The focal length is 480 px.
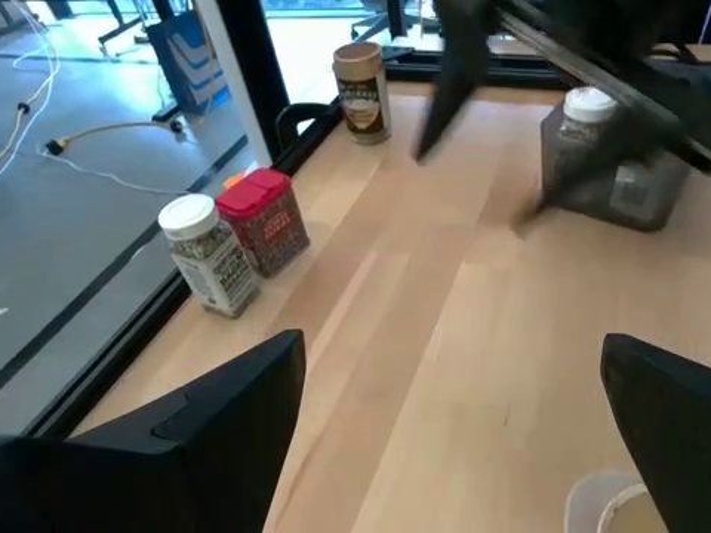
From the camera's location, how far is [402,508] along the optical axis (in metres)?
0.303

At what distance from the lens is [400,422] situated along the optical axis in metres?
0.345

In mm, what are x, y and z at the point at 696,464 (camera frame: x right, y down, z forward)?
(54, 31, 70)

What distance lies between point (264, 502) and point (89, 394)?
1.245ft

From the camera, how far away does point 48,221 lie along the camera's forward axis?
2.300 meters

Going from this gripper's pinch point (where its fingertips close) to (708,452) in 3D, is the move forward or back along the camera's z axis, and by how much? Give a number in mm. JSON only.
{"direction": "back", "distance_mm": 40}

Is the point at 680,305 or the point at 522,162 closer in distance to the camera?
the point at 680,305

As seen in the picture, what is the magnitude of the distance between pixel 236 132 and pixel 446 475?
258.2 cm

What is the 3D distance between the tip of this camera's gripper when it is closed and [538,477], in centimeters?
24.5

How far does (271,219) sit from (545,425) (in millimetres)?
292

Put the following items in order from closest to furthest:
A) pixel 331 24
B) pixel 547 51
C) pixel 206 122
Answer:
pixel 547 51, pixel 206 122, pixel 331 24

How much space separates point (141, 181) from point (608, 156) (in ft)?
8.271

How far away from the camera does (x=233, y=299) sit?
436 mm

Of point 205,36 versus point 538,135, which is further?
point 205,36

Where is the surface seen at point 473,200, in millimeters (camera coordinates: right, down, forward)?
(128, -71, 510)

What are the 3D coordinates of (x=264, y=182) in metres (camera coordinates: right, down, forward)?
(-0.083, -0.077, 0.453)

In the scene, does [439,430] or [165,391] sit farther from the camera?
[165,391]

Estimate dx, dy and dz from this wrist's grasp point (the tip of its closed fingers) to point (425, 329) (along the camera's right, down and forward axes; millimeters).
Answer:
(40, 33, 293)

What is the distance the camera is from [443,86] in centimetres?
24.4

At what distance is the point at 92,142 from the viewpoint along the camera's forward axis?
9.205 feet

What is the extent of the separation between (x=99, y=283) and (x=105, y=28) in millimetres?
3056

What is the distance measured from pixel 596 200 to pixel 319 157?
0.339m

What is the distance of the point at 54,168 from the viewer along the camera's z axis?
2658mm

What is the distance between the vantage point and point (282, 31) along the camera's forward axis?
3486 mm

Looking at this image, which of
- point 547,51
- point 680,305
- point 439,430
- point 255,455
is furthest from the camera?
point 680,305

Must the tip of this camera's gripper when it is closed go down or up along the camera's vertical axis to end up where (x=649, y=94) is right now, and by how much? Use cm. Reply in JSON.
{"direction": "up", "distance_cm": 9.6}

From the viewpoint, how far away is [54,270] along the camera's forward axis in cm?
202.7
